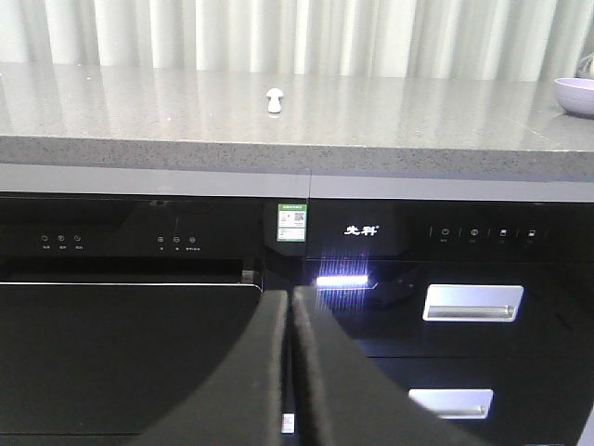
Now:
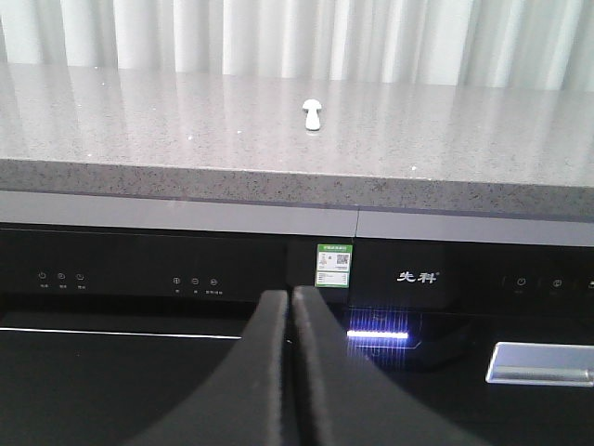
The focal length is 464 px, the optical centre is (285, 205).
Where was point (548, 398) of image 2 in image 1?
[476, 333]
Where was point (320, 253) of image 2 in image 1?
[280, 212]
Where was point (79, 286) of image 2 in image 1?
[76, 247]
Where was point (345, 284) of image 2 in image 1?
[303, 238]
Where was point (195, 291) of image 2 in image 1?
[176, 248]
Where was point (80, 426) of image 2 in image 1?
[77, 373]
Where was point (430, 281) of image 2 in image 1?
[371, 233]
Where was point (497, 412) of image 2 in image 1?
[434, 346]
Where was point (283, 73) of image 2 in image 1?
[251, 69]
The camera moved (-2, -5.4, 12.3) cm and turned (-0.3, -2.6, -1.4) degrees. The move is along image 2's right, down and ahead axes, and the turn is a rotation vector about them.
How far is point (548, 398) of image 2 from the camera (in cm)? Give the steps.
Match in image 1: (476, 333)
Lens distortion: small
Without the rotation = (476, 333) rotated by (0.3, 2.6, 1.4) degrees = (498, 338)
Disparity in y = 338 − 398 = -60 px
Pixels from centre = 338 − 205 = 133 px
Depth = (focal length × move down − pixels from centre × move ahead) ÷ disparity = (464 × (-5.4) − 133 × 12.3) ÷ (-60) = (-2505.6 − 1635.9) ÷ (-60) = -4141.5 ÷ (-60) = 69.0 cm
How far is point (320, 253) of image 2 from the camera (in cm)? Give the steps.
Match in image 1: (280, 212)
Lens distortion: small
Without the rotation = (280, 212) rotated by (0.3, 2.6, 1.4) degrees = (301, 210)
Disparity in y = 210 − 253 = -43 px
Pixels from centre = 210 − 205 = 5 px
Depth = (focal length × move down − pixels from centre × move ahead) ÷ disparity = (464 × (-5.4) − 5 × 12.3) ÷ (-43) = (-2505.6 − 61.5) ÷ (-43) = -2567.1 ÷ (-43) = 59.7 cm
